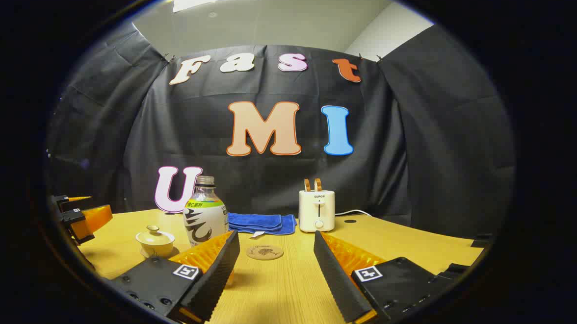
Input: As seen in the photo, which lies farther from the camera: the white toaster near (316, 211) or the spot at (294, 212)?
A) the white toaster near (316, 211) B) the spot at (294, 212)
Output: B) the spot at (294, 212)
Input: As seen in the photo, which lies farther from the camera: the spot at (308, 96) or the round coaster near (264, 252)?
A) the spot at (308, 96) B) the round coaster near (264, 252)
Output: A) the spot at (308, 96)
Input: As seen in the photo, which lies farther from the camera: the spot at (409, 136) or the spot at (266, 62)?
A) the spot at (409, 136) B) the spot at (266, 62)
Output: B) the spot at (266, 62)
Input: As seen in the photo, which lies farther from the camera: the spot at (289, 251) or the spot at (231, 180)?
A) the spot at (231, 180) B) the spot at (289, 251)
Output: A) the spot at (231, 180)
